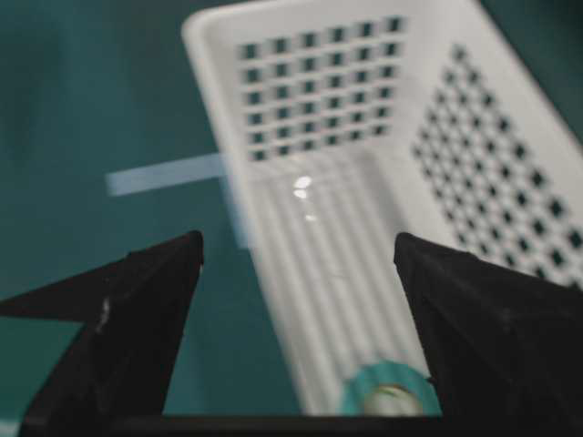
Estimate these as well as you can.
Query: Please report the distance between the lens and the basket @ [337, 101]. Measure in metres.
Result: 0.345 m.
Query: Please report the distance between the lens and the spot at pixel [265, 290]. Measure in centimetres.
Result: 33.9 cm.
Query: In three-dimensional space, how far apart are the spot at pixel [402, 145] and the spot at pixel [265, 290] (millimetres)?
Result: 129 mm.
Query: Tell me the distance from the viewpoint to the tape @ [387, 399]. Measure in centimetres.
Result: 30.0 cm.
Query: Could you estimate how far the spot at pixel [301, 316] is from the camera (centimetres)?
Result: 32.7 cm.
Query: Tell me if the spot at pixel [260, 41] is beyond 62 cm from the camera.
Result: No.
